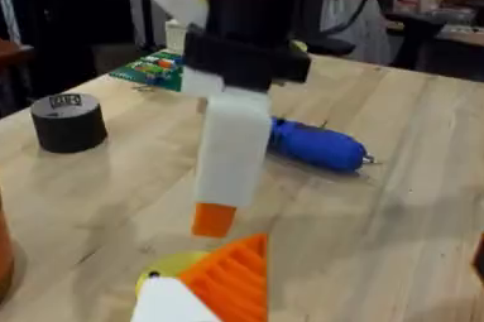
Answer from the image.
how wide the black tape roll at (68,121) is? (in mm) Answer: 82 millimetres.
